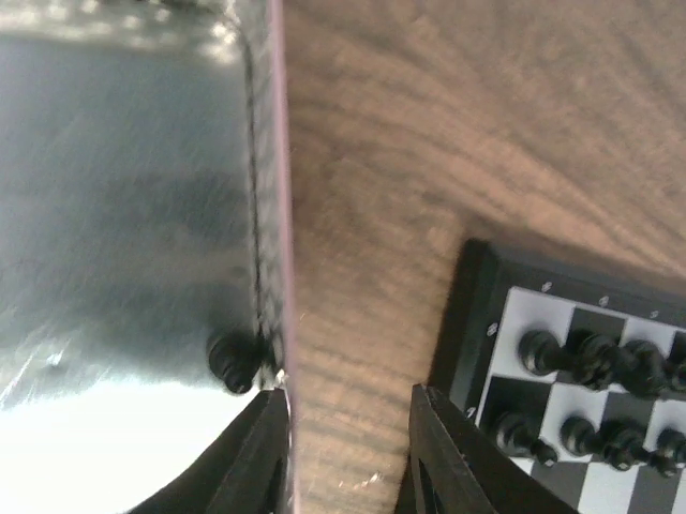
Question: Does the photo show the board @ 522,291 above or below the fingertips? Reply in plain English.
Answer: In the photo, the board @ 522,291 is above the fingertips.

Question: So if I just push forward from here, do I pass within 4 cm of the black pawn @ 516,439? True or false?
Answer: False

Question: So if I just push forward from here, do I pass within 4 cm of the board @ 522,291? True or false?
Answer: False

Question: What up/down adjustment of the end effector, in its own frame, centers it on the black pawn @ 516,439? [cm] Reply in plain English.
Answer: Shift 5.0 cm down.

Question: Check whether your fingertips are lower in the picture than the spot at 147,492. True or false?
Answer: False.

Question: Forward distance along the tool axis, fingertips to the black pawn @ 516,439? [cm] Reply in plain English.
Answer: The black pawn @ 516,439 is 3.7 cm ahead.

